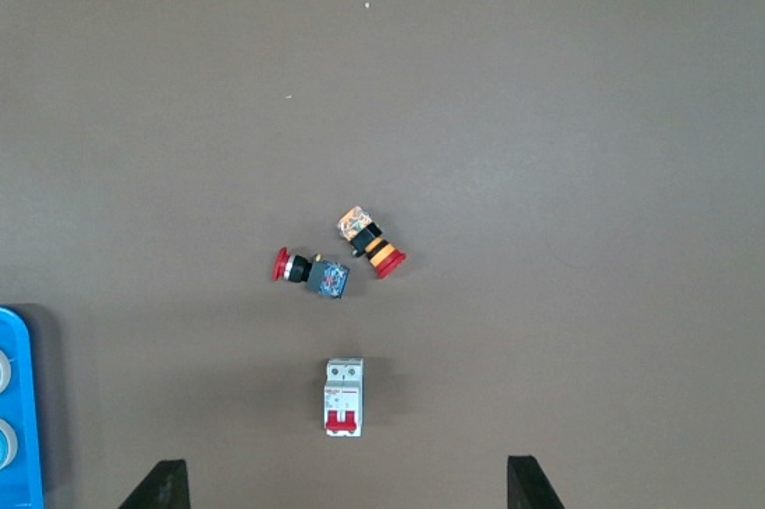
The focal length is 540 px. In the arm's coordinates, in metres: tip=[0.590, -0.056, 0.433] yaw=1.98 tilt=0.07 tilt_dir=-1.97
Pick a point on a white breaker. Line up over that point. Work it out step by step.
White breaker: at (344, 372)
Spot straight below the gripper: (390, 299)
Gap right in the picture ≈ -0.047 m
Gap up in the picture ≈ -0.071 m
Picture right, in the arm's axes = (cos(yaw), sin(yaw)) = (cos(1.98), sin(1.98)) = (-0.398, 0.917)
Picture up, in the arm's axes = (-sin(yaw), cos(yaw)) = (-0.917, -0.398)
Move = gap right · picture right + gap up · picture up = -0.047 · (-0.398, 0.917) + (-0.071) · (-0.917, -0.398) = (0.084, -0.015) m
New position = tip + move = (0.590, -0.056) + (0.084, -0.015) = (0.674, -0.071) m
Length of the move = √(0.084² + (-0.015)²) = 0.085 m
Lined up before the move (within 0.02 m)? 0.085 ≥ 0.02, so no
